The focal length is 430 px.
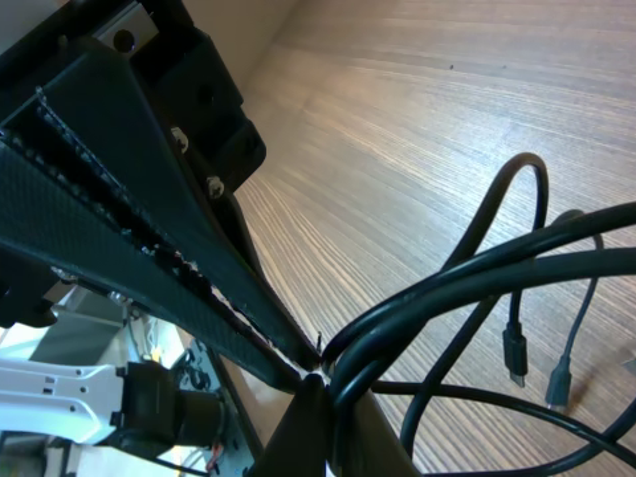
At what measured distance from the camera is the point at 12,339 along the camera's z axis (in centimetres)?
243.6

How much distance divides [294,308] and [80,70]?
0.477 m

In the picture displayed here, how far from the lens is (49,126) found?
9.1cm

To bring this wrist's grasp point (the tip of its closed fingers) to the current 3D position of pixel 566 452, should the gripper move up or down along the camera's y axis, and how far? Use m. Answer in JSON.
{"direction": "down", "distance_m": 0.119}

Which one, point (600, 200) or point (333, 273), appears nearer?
point (600, 200)

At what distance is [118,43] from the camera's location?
11.7 centimetres

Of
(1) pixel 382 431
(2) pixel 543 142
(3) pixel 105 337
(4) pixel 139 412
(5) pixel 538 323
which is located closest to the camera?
(1) pixel 382 431

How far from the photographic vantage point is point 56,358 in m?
2.629

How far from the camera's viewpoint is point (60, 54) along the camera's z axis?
0.305 feet

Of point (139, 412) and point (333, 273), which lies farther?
point (333, 273)

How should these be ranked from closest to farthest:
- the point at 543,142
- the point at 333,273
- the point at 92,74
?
the point at 92,74
the point at 543,142
the point at 333,273

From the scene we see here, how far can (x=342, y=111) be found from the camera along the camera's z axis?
63.4cm

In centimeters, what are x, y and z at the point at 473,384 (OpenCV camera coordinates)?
(13.3, 12.5, 36.1)

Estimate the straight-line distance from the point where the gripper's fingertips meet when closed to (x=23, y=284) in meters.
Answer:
0.103

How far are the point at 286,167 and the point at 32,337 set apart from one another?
2471 mm

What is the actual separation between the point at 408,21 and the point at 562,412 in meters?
0.534

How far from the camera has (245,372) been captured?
1.862 ft

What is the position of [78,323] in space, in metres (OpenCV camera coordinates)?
(-1.392, 0.499, 2.553)

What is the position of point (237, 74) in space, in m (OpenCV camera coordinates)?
(-0.164, -0.338, 0.892)

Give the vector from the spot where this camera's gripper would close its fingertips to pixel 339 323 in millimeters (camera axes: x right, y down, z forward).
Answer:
(22, 62, 393)

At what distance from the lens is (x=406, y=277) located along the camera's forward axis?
44.9cm

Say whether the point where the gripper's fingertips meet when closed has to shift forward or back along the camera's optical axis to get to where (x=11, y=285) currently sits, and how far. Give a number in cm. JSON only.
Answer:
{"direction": "forward", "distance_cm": 3.5}

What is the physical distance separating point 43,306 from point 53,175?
2.96 inches

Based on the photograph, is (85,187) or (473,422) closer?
(85,187)

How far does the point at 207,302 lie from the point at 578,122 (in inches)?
16.01

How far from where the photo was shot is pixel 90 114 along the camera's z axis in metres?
0.088

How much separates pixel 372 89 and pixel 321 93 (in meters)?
0.116
